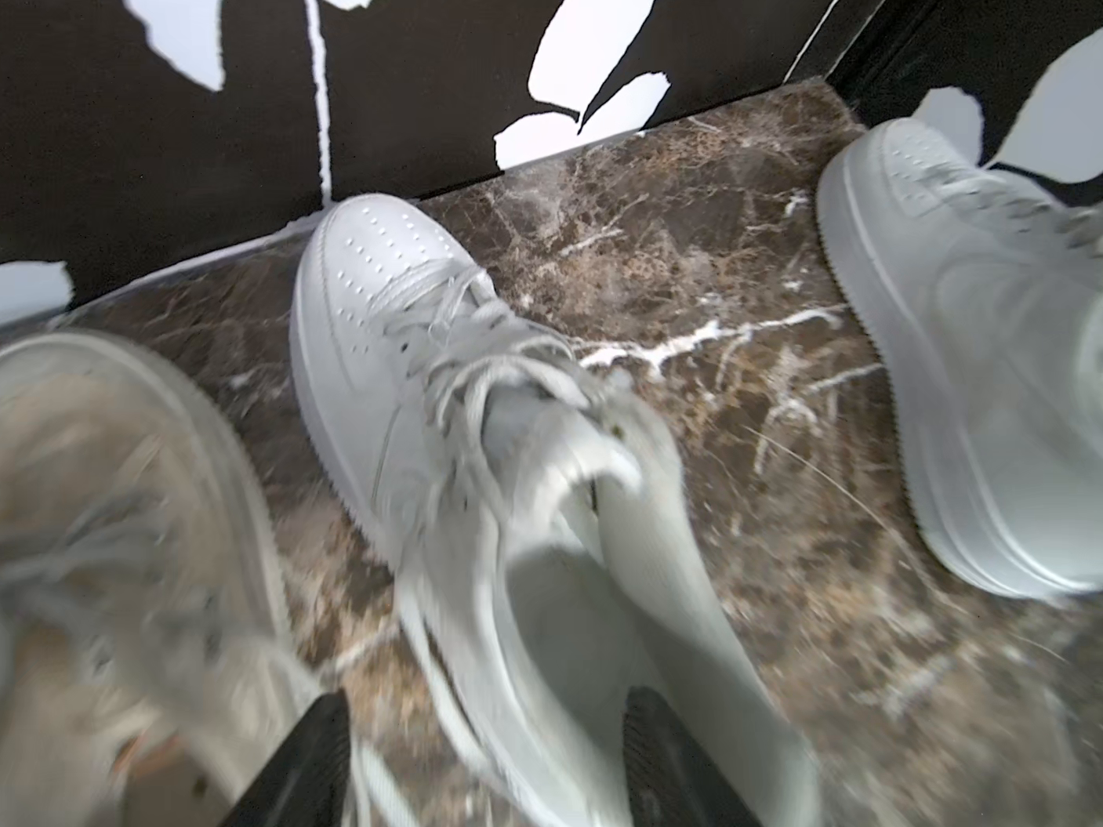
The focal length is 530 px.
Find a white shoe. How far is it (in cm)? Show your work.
Location: (1043, 321)
Edges: (1001, 171), (1091, 590)
Apparent size = √((1091 − 1001)² + (590 − 171)²) = 429 px
Real size ≈ 20.3 cm
Depth = focal length × real size / apparent size = 530 × 20.3 / 429 = 25.1 cm
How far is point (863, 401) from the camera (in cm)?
31.8
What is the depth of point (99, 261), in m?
0.275
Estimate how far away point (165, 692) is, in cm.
14.4
